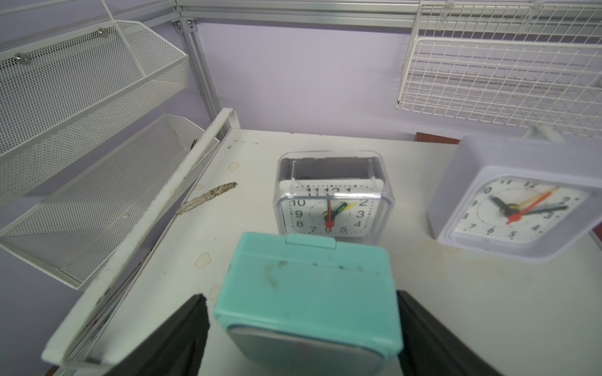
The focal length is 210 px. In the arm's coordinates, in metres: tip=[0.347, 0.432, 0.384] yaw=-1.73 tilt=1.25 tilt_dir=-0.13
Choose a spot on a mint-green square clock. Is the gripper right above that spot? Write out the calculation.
Mint-green square clock: pixel (309, 292)
Where the gripper would land: (299, 303)
Gap right in the picture ≈ 0.006 m
Gap up in the picture ≈ -0.006 m (measured parallel to the ground, though from here the point appears above the landing spot)
Picture right, in the arm's axes = (cos(yaw), sin(yaw)) = (cos(-1.73), sin(-1.73)) = (-0.159, -0.987)
Picture up, in the arm's axes = (-sin(yaw), cos(yaw)) = (0.987, -0.159)
Move = gap right · picture right + gap up · picture up = 0.006 · (-0.159, -0.987) + (-0.006) · (0.987, -0.159) = (-0.007, -0.005) m
Goal = tip + move = (0.347, 0.432) + (-0.007, -0.005) = (0.340, 0.427) m
Length of the move = √((-0.007)² + (-0.005)²) = 0.009 m
Lined up (within 0.02 m)? 0.009 < 0.02, so yes
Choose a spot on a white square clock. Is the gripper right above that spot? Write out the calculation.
White square clock: pixel (517, 208)
Where the gripper would land: (299, 303)
Gap right in the picture ≈ 0.119 m
Gap up in the picture ≈ 0.040 m
Picture right, in the arm's axes = (cos(yaw), sin(yaw)) = (cos(-1.73), sin(-1.73)) = (-0.159, -0.987)
Picture up, in the arm's axes = (-sin(yaw), cos(yaw)) = (0.987, -0.159)
Move = gap right · picture right + gap up · picture up = 0.119 · (-0.159, -0.987) + 0.040 · (0.987, -0.159) = (0.021, -0.124) m
Goal = tip + move = (0.347, 0.432) + (0.021, -0.124) = (0.368, 0.308) m
Length of the move = √(0.021² + (-0.124)²) = 0.126 m
Lined up (within 0.02 m)? 0.126 ≥ 0.02, so no
